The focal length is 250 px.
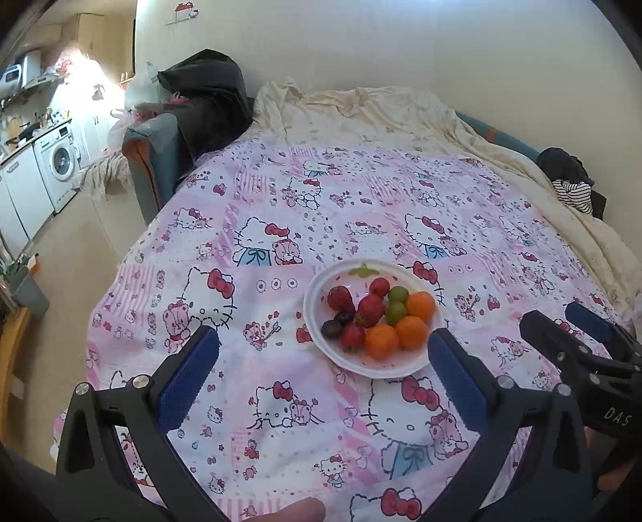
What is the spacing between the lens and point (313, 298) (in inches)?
12.96

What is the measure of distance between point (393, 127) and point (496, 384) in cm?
136.0

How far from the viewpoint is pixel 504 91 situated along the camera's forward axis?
82.9 centimetres

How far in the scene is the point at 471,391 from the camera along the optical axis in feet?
0.210

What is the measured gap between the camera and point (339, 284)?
1.210 feet

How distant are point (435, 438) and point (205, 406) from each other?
25.0cm

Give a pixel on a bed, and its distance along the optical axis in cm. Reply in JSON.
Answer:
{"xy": [280, 192], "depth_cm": 52.0}

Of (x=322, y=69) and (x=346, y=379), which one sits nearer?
(x=346, y=379)

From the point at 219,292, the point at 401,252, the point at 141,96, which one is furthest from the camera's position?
the point at 141,96

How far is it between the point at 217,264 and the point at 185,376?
0.931 feet

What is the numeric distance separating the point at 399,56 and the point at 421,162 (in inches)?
42.01

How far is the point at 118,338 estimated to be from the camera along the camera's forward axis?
21.2 cm

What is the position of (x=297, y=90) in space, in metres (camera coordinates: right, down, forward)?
(-0.149, -0.978, 1.210)

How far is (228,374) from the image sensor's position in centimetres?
23.4

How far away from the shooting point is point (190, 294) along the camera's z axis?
0.980 feet

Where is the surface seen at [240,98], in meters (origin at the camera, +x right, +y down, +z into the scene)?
(-0.383, -0.746, 0.941)

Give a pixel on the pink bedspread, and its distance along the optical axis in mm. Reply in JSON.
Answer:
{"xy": [280, 224], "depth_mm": 452}

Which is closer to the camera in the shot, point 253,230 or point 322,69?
point 253,230

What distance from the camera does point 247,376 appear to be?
0.778ft
